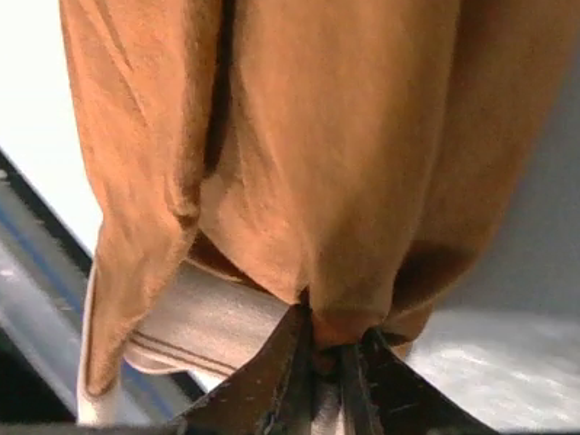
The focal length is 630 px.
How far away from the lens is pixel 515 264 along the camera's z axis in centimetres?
10.0

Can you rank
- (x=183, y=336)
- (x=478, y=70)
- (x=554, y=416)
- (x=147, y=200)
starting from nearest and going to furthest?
(x=478, y=70), (x=554, y=416), (x=147, y=200), (x=183, y=336)

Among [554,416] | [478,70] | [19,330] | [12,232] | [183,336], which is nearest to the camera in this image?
[478,70]

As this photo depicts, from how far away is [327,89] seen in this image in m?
0.094

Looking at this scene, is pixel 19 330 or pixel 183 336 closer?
pixel 183 336

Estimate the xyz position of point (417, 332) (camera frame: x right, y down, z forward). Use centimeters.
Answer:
(2.6, 2.3, 12.3)

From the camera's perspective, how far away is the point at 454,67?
8.7cm

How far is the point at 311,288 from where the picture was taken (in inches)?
4.61

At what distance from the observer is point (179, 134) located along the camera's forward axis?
0.125m

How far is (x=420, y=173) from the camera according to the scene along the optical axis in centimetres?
9.5

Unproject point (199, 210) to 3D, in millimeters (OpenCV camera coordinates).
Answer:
(-20, -2, 141)

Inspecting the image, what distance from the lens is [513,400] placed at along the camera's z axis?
0.402 feet

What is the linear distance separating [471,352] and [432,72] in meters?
0.062

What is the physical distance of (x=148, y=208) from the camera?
5.78 inches

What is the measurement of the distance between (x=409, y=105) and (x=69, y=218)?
0.237 m

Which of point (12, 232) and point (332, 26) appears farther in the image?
point (12, 232)

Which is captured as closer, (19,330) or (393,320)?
(393,320)

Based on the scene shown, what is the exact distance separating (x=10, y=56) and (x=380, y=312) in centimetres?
17.3

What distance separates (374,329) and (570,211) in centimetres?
4.9

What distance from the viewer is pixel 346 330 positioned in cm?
11.6

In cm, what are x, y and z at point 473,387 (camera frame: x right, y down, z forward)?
(3.9, 3.6, 12.9)

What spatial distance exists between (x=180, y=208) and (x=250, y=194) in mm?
18
